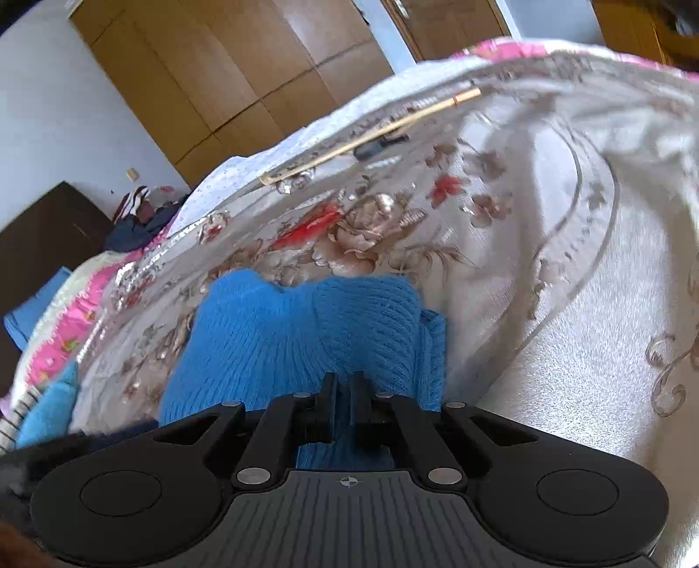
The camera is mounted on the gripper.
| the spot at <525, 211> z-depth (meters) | 0.181 |
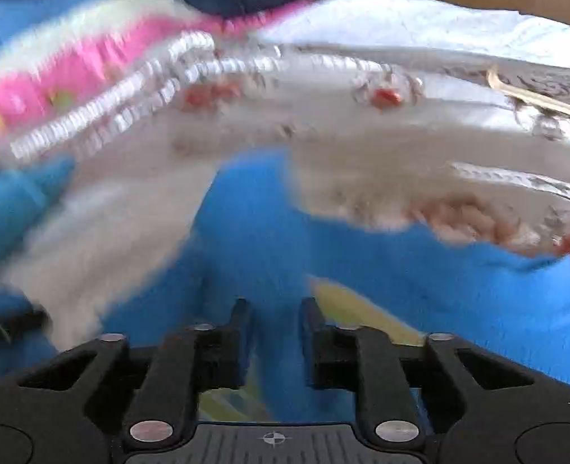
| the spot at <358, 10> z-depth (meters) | 0.824 |
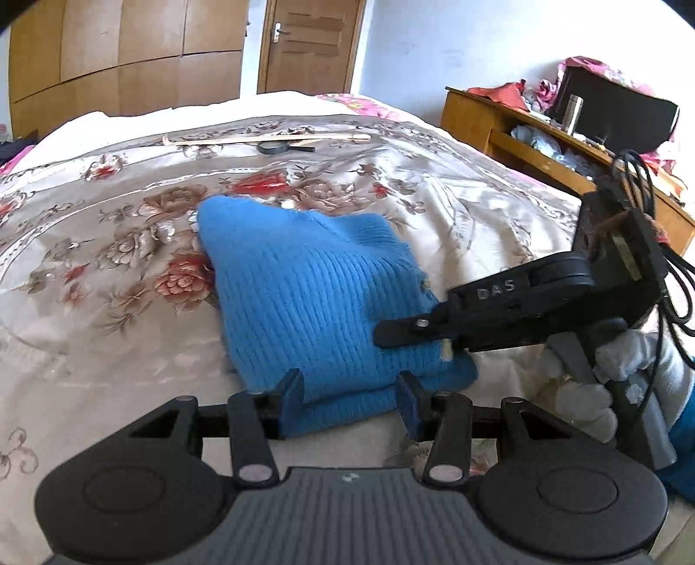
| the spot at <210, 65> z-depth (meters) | 1.522 |
